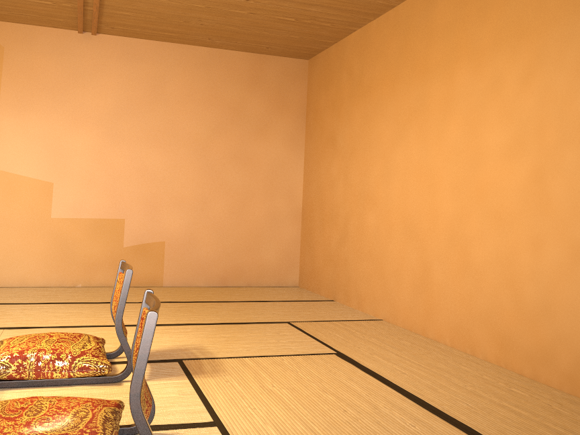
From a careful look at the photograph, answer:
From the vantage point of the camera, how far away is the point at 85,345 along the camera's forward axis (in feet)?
9.46

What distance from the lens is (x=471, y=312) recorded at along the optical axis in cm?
374

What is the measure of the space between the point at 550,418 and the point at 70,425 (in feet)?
6.54

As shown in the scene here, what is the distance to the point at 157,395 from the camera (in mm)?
2637

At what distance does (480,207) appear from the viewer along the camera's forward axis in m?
3.71

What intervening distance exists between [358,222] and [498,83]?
199 cm

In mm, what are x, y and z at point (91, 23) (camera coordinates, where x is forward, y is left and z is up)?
(5514, 1835, 1795)

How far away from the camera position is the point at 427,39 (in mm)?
4346

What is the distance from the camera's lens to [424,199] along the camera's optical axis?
4298mm

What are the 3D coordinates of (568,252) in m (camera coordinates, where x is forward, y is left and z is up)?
(3.03, -1.40, -0.18)

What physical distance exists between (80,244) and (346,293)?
8.72 ft

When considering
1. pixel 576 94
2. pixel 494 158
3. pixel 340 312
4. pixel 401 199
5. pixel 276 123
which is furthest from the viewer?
pixel 276 123

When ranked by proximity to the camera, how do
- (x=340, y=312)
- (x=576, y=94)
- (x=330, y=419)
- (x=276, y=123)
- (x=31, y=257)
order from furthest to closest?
(x=276, y=123) → (x=31, y=257) → (x=340, y=312) → (x=576, y=94) → (x=330, y=419)

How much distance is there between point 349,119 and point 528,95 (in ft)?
7.64

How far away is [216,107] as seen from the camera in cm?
626

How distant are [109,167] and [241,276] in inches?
69.9

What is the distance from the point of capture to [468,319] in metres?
3.77

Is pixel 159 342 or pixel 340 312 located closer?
pixel 159 342

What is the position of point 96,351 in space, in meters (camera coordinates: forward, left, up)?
(2.84, 0.94, -0.65)

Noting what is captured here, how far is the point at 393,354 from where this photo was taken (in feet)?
12.0

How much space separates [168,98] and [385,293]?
301 cm

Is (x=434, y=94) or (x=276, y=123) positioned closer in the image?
(x=434, y=94)

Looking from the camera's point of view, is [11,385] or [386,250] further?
[386,250]
